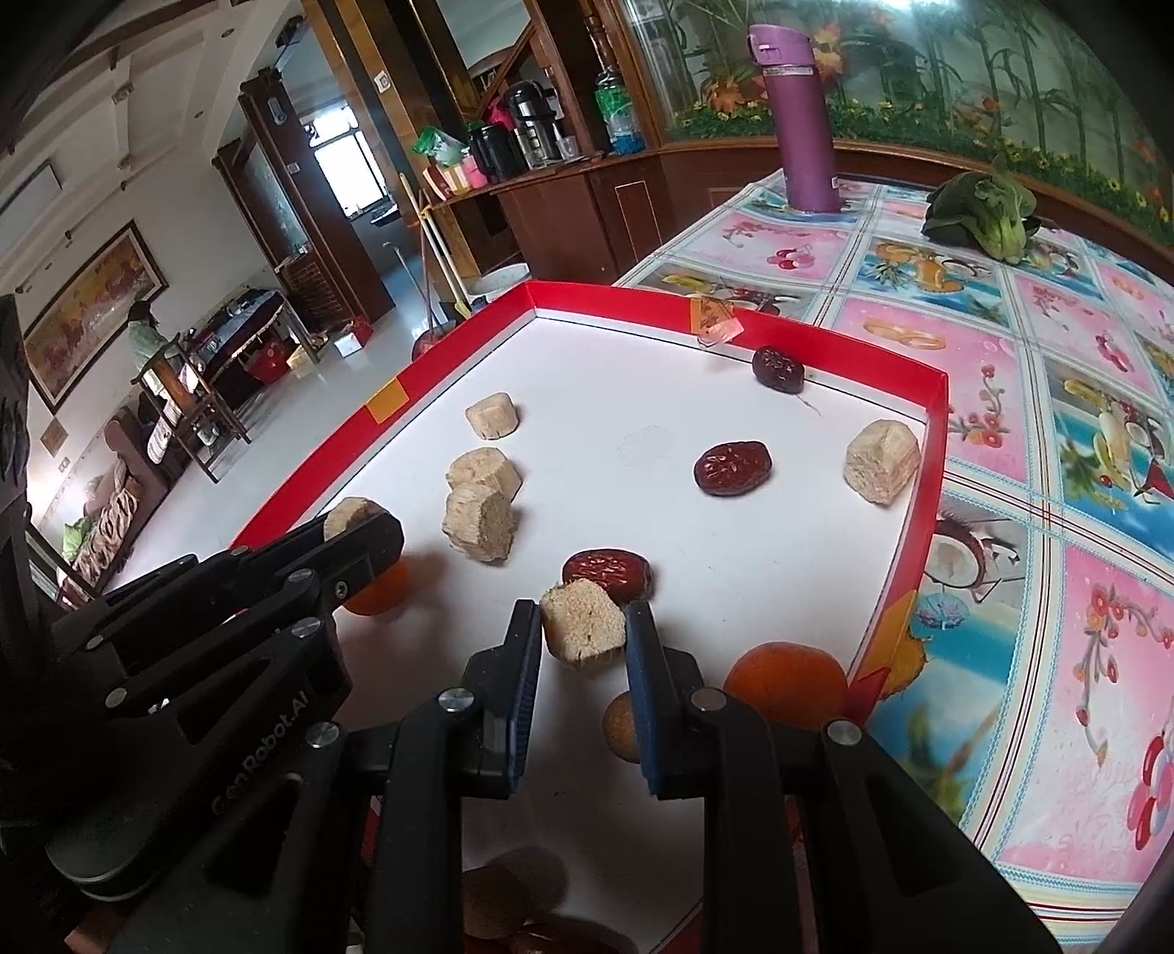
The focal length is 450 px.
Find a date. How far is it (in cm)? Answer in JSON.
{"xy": [610, 571], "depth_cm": 13.7}
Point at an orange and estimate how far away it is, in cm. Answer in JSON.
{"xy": [786, 679], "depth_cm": 9.3}
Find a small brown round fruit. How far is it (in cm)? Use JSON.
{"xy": [618, 727], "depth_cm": 10.5}
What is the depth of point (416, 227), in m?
1.743
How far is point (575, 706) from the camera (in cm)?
12.7
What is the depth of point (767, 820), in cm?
4.7
